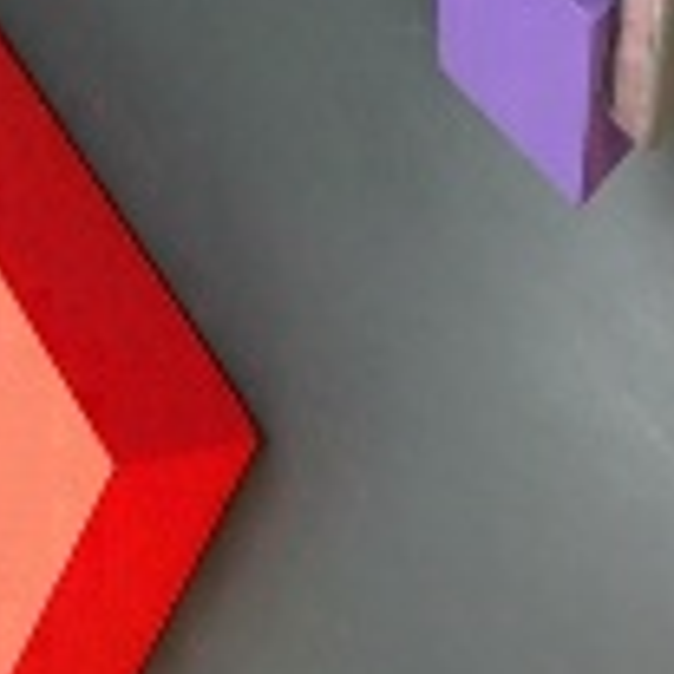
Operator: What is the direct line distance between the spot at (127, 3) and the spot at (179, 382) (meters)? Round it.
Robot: 0.09m
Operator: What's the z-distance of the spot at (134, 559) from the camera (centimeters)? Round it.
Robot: 26cm
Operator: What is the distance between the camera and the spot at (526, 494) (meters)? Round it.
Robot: 0.23m
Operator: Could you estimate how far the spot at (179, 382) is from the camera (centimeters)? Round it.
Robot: 26cm
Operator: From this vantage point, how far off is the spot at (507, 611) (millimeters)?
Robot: 236mm
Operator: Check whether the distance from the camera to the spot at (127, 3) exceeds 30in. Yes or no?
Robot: no
